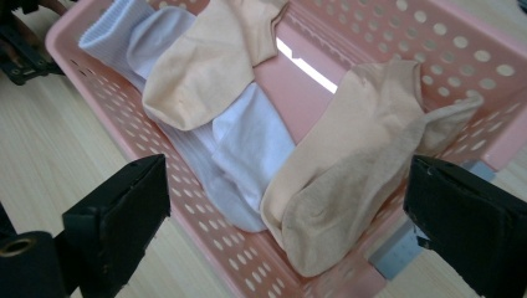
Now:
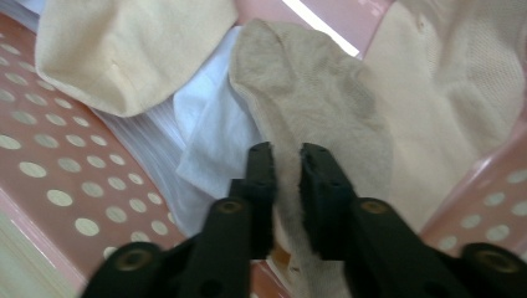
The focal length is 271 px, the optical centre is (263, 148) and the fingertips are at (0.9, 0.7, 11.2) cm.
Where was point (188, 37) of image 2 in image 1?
[224, 88]
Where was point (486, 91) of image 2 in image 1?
[402, 120]
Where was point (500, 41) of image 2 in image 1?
[405, 91]
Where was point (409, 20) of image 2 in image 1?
[357, 80]
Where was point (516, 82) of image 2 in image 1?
[417, 114]
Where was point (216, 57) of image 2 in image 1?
[240, 100]
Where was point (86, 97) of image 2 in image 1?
[165, 117]
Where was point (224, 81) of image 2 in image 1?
[243, 112]
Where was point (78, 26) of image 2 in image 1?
[165, 81]
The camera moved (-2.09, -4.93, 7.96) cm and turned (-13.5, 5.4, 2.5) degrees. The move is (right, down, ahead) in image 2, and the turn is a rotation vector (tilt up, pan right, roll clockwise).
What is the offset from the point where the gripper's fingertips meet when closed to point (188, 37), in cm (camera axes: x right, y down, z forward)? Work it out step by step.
Same point in image 1: (224, 88)
Lens distortion: small
Corrected for the turn = (224, 88) rotated by (13.5, -5.4, -2.5) degrees = (188, 17)
Shift in y = 17 - 37 = -20 px
Pixels from centre = 17 - 148 = -131 px
Depth = (focal length * move down - pixels from centre * move ahead) / shift = (271 * (-4.93) - (-131) * 7.96) / (-20) = (-1336.03 - (-1042.76)) / (-20) = -293.27 / (-20) = 14.7 cm
Right of the camera = (x - centre x) * depth / focal length = (188 - 263) * 14.7 / 271 = -4.1 cm
Down from the camera = (y - centre y) * depth / focal length = (37 - 148) * 14.7 / 271 = -6.0 cm
Offset = (right, down, depth) - fingertips = (-4.1, -6.0, 14.7) - (0.9, 0.7, 11.2) = (-5.0, -6.7, 3.5) cm
Between the fingers? no
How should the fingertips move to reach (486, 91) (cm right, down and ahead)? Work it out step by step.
Same point in image 1: (402, 120)
Lens distortion: small
Corrected for the turn = (402, 120) rotated by (13.5, -5.4, -2.5) degrees = (375, 50)
Shift in x = 375 - 486 = -111 px
Pixels from centre = 375 - 263 = 112 px
Depth = (focal length * move right - pixels from centre * move ahead) / shift = (271 * (-2.09) - 112 * 7.96) / (-111) = (-566.39 - 891.52) / (-111) = -1457.91 / (-111) = 13.1 cm
Right of the camera = (x - centre x) * depth / focal length = (486 - 263) * 13.1 / 271 = 10.8 cm
Down from the camera = (y - centre y) * depth / focal length = (91 - 148) * 13.1 / 271 = -2.8 cm
Offset = (right, down, depth) - fingertips = (10.8, -2.8, 13.1) - (0.9, 0.7, 11.2) = (9.9, -3.5, 1.9) cm
Between the fingers? no
